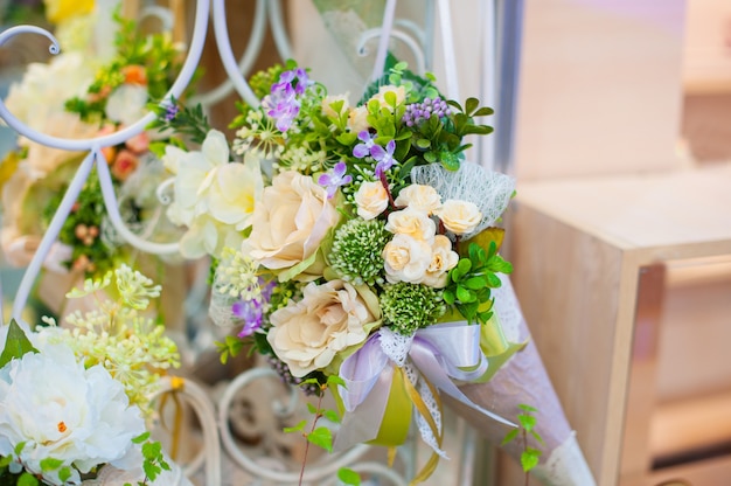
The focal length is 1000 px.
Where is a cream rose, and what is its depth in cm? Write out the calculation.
Location: (319, 326)
Endpoints: (277, 354), (362, 298)
Size in pixels = sqrt((362 - 277)**2 + (354 - 298)**2) = 102 px
Physical size ~ 8.4 cm
Distance from the camera = focal length * physical size / size in pixels = 1000 * 8.4 / 102 = 82.4 cm
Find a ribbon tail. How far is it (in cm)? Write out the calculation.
Location: (445, 381)
Endpoints: (410, 351), (516, 427)
Size in pixels = sqrt((516 - 410)**2 + (427 - 351)**2) = 130 px
Physical size ~ 11.0 cm
Distance from the camera = focal length * physical size / size in pixels = 1000 * 11.0 / 130 = 84.6 cm
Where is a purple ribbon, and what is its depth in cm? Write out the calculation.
Location: (430, 361)
Endpoints: (343, 403), (479, 342)
Size in pixels = sqrt((479 - 343)**2 + (403 - 342)**2) = 149 px
Physical size ~ 12.4 cm
Distance from the camera = focal length * physical size / size in pixels = 1000 * 12.4 / 149 = 83.2 cm
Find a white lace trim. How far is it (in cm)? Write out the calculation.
Location: (470, 188)
Endpoints: (412, 168), (508, 201)
Size in pixels = sqrt((508 - 412)**2 + (201 - 168)**2) = 102 px
Physical size ~ 8.4 cm
Distance from the camera = focal length * physical size / size in pixels = 1000 * 8.4 / 102 = 82.4 cm
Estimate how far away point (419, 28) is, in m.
1.04
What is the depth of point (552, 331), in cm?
109.1
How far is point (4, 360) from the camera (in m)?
0.81
